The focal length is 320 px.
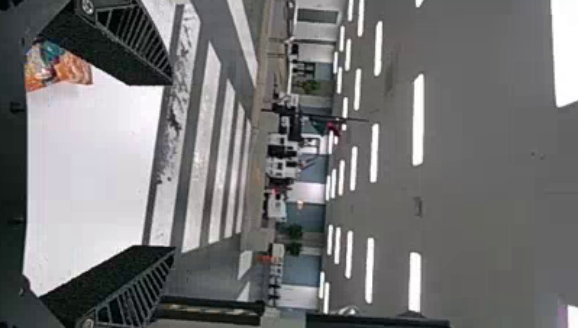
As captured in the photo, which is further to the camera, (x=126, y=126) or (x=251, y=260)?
(x=251, y=260)

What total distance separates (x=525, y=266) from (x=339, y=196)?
8.76m

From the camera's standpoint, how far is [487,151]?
271.4 cm

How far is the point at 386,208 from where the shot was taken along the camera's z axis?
5.59 meters

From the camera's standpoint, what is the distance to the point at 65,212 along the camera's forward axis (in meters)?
0.45

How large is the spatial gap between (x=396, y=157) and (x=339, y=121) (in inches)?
72.61

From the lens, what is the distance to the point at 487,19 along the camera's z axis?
2.90m

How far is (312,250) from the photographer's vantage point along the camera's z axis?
1496.4 centimetres

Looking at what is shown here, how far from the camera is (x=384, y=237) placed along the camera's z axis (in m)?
5.51

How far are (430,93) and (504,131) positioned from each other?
5.509ft

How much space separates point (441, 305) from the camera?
10.825ft

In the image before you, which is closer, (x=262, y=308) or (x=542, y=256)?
(x=542, y=256)

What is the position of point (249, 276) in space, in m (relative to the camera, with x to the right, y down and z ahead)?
(-1.026, 2.947, 8.247)

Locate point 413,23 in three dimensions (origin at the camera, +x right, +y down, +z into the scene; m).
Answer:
(1.984, -2.231, 4.976)

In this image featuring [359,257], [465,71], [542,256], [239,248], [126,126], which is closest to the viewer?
[126,126]

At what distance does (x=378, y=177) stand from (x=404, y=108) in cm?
165.5

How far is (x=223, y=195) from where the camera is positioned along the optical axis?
15.284 feet

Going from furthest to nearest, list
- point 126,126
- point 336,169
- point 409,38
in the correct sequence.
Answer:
1. point 336,169
2. point 409,38
3. point 126,126

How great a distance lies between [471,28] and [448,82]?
615mm

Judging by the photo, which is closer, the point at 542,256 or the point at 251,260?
the point at 542,256

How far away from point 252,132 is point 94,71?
6396 mm

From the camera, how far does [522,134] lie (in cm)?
229.0

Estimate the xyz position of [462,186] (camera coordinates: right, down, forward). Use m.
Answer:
(1.717, 0.222, 3.086)
